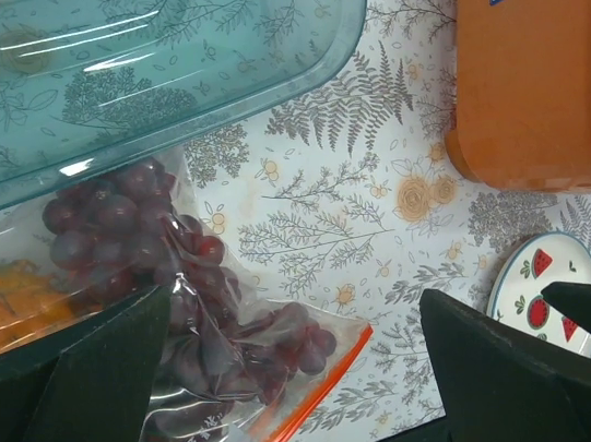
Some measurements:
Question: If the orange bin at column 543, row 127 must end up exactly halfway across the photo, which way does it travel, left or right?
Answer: left

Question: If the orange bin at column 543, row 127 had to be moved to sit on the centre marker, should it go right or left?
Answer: left

